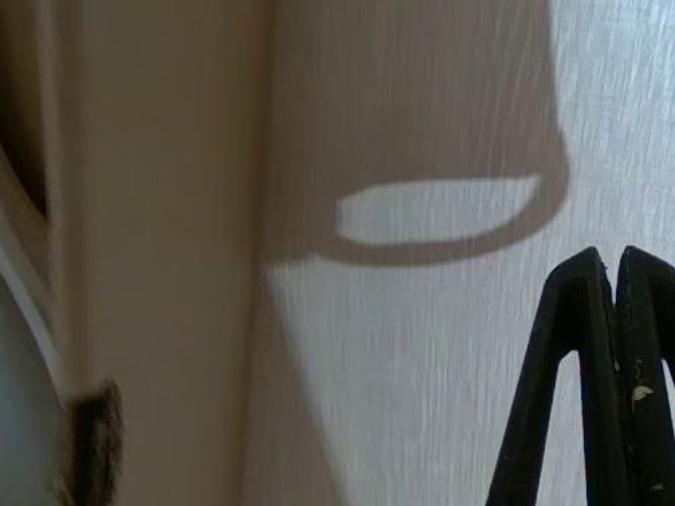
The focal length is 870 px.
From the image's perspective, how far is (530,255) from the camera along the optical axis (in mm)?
223

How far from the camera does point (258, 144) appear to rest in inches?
8.77

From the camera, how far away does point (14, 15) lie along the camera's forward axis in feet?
0.716

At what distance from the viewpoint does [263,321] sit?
9.69 inches

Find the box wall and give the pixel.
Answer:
[148,224]

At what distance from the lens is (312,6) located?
0.671 feet

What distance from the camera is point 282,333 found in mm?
246

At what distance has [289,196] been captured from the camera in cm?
22.7
